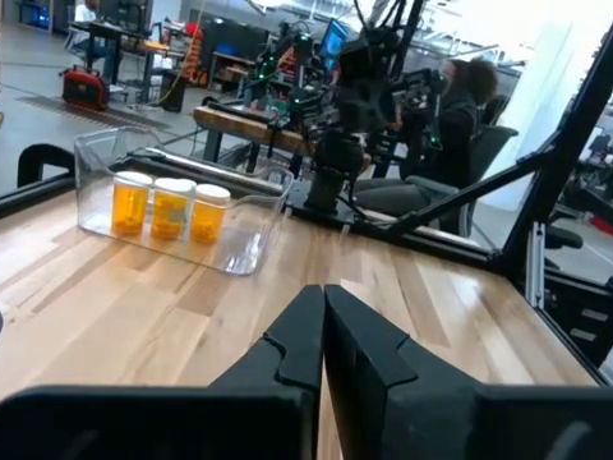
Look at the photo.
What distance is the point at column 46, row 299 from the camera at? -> Roughly 35.8 centimeters
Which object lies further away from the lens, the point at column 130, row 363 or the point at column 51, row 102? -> The point at column 51, row 102
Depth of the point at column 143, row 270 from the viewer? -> Roughly 45.1 centimeters
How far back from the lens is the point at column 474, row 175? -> Roughly 195.5 centimeters
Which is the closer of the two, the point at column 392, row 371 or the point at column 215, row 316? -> The point at column 392, row 371
